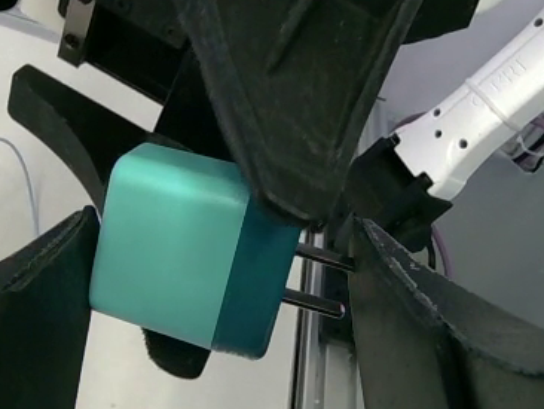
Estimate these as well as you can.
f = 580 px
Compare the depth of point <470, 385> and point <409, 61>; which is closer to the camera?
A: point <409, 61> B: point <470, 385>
B: point <470, 385>
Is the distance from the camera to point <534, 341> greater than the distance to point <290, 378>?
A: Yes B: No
B: No
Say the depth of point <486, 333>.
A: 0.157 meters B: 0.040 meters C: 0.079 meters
C: 0.079 meters
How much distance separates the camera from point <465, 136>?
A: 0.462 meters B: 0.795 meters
A: 0.462 meters
